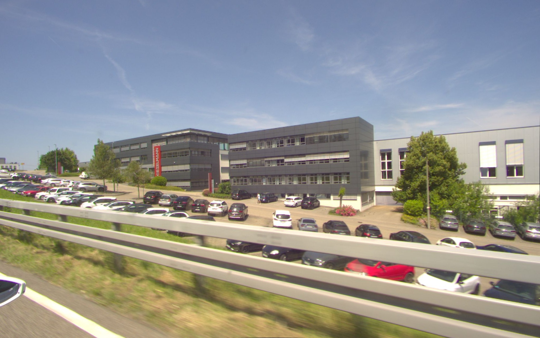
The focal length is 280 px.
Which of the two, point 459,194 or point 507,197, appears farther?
point 507,197

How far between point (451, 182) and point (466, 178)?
333 inches

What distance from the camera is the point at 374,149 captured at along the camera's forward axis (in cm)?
5017

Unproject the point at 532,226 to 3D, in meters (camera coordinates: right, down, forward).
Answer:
(26.71, 5.12, 28.13)

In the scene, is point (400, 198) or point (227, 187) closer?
point (400, 198)

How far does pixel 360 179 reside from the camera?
138 feet

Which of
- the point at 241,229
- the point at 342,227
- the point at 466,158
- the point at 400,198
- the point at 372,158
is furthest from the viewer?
the point at 372,158

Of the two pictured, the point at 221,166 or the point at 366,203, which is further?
the point at 221,166

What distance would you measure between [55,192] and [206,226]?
1079 inches

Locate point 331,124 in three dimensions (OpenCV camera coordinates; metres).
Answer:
(9.87, -7.64, 44.39)

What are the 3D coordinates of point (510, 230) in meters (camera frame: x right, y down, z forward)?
(24.54, 5.49, 28.19)

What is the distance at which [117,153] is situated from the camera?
4827 cm

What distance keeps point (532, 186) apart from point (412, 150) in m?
16.5

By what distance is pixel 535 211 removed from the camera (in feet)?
100

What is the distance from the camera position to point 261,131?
52.0 m

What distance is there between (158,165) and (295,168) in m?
38.1

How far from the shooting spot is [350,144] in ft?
141

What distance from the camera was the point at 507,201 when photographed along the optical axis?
4038cm

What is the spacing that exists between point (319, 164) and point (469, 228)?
21.8 metres

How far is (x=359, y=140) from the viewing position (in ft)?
138

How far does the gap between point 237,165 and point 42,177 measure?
1579 inches

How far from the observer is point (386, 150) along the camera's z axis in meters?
49.0

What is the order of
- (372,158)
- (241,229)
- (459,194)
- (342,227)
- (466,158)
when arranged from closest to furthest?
(342,227) → (241,229) → (459,194) → (466,158) → (372,158)
